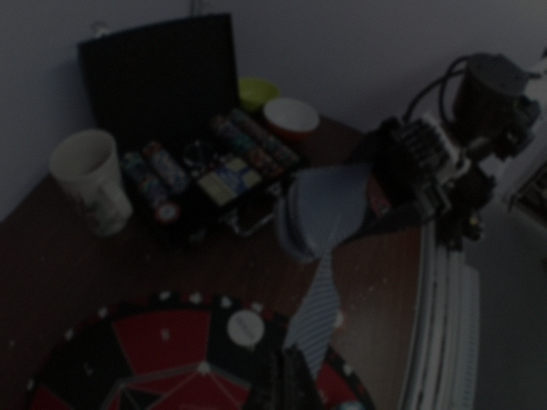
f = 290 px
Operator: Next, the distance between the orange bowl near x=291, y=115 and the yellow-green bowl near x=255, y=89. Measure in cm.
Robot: 12.8
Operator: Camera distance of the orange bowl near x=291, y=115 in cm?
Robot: 60.2
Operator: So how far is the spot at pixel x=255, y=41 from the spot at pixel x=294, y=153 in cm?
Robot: 38.9
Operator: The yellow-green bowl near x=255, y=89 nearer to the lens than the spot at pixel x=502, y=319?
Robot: No.
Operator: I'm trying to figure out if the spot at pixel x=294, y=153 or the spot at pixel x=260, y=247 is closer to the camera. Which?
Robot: spot at pixel x=260, y=247
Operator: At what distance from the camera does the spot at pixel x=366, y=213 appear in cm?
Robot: 24.8
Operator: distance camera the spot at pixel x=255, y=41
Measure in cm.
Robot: 66.3
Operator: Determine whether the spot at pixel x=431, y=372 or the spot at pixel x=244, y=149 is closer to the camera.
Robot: spot at pixel x=431, y=372
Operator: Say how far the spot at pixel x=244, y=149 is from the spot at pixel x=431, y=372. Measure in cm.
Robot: 48.4
